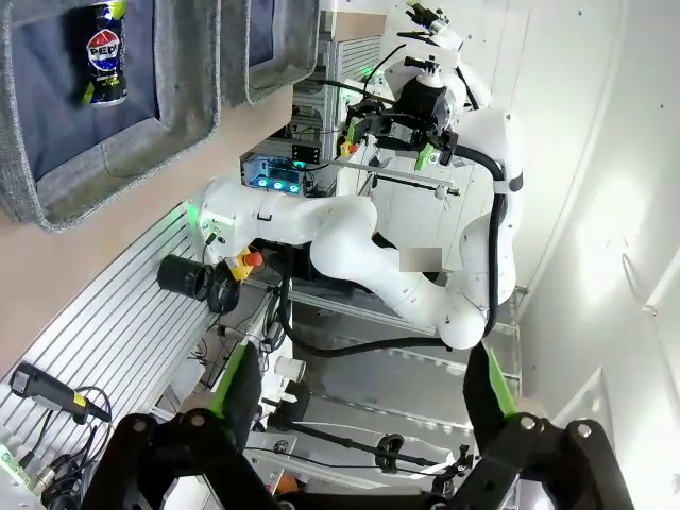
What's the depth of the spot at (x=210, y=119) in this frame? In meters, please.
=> 0.5 m
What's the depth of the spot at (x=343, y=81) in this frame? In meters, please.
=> 1.8 m
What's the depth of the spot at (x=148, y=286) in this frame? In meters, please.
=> 0.7 m
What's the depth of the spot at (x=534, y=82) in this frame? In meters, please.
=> 2.6 m
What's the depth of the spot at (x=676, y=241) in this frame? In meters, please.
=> 1.4 m
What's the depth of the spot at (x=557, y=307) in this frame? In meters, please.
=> 2.9 m
